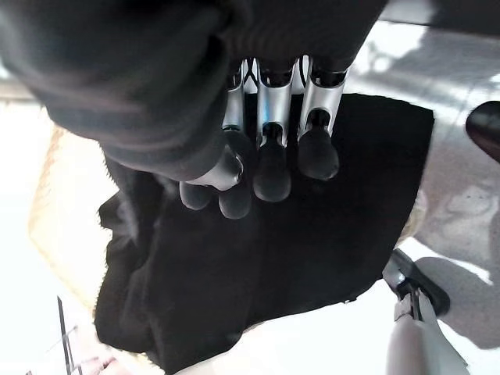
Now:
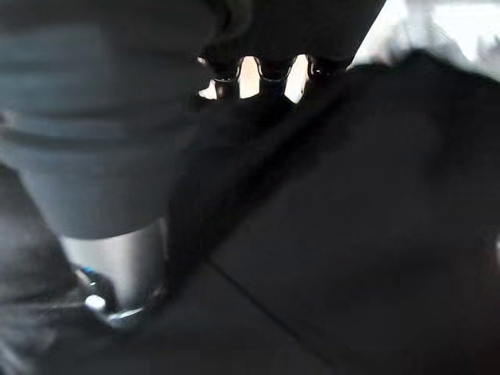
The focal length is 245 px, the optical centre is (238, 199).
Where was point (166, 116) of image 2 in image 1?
on the gripper
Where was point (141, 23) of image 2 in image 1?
on the gripper
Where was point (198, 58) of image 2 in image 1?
on the gripper
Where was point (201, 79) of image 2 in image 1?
on the gripper
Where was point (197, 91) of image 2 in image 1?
on the gripper
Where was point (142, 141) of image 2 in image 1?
on the gripper
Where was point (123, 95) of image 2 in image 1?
on the gripper
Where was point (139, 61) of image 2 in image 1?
on the gripper
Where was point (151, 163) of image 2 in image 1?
on the gripper
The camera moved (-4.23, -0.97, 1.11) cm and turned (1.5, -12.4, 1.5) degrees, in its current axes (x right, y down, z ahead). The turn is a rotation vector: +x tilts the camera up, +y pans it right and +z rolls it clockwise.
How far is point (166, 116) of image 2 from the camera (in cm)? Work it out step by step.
Same point in image 1: it moves with the camera, so can't triangulate
Depth by eye: about 6.3 cm
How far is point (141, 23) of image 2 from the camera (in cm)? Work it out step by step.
Same point in image 1: it moves with the camera, so can't triangulate
Depth by eye: about 4.5 cm
